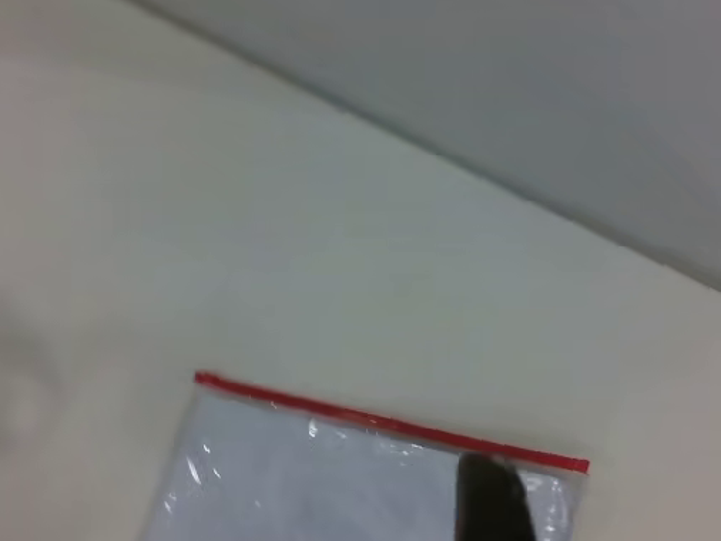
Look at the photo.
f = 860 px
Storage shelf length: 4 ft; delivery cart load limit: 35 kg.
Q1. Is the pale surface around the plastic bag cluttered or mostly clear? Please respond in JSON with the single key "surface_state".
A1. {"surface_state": "mostly clear"}

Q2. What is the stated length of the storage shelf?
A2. 4 ft

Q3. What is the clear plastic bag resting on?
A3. The plastic bag is resting on a pale, plain surface.

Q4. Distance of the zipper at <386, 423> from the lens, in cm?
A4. 68.3 centimeters

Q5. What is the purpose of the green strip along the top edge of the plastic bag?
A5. The strip is red, not green.

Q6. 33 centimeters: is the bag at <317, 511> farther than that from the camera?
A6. yes

